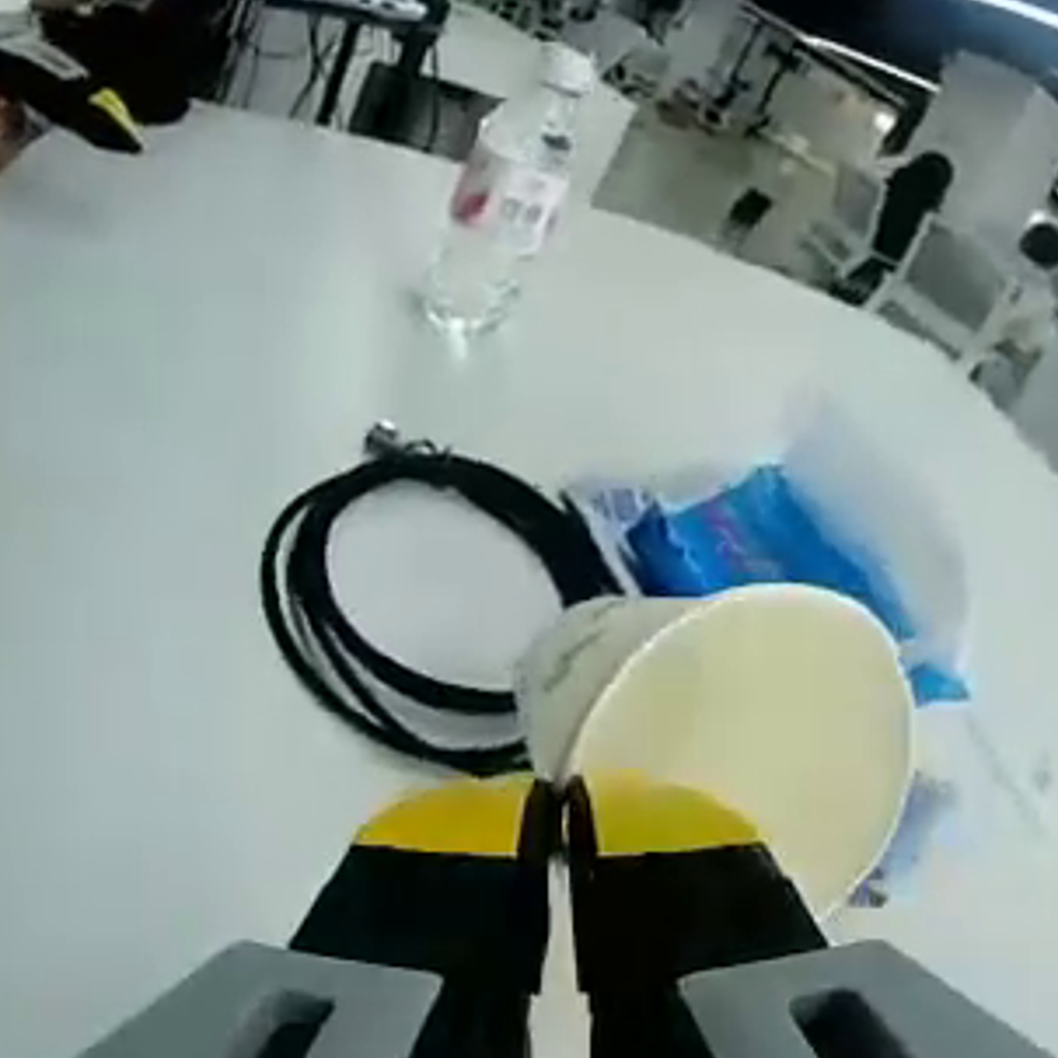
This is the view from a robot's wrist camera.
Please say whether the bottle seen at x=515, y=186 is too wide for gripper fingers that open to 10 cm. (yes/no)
no

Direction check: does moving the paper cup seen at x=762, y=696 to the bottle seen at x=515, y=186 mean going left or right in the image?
left

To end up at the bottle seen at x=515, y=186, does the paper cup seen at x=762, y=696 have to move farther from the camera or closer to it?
farther

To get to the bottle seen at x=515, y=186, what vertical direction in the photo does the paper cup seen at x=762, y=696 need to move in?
up

